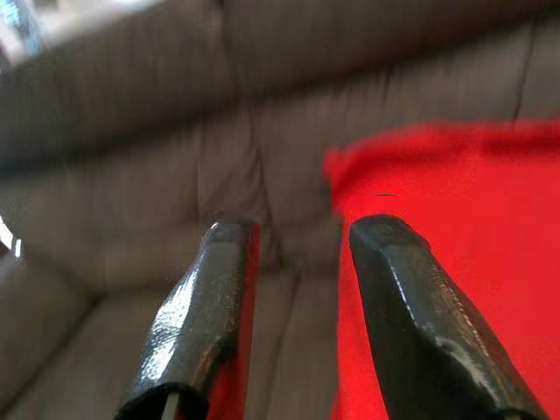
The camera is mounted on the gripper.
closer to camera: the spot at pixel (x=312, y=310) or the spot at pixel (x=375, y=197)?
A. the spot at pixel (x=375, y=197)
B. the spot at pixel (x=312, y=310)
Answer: A. the spot at pixel (x=375, y=197)
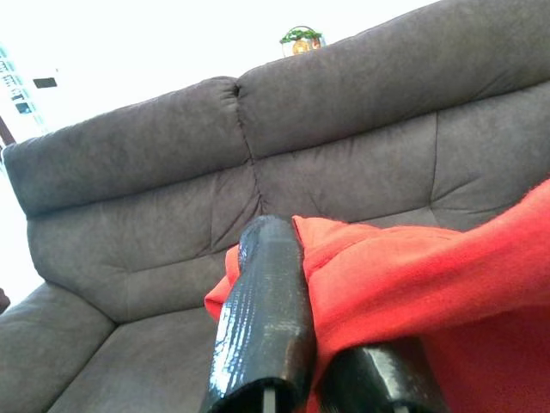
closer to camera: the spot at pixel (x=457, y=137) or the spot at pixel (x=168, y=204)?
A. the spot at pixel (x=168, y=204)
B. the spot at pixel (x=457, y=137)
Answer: B. the spot at pixel (x=457, y=137)
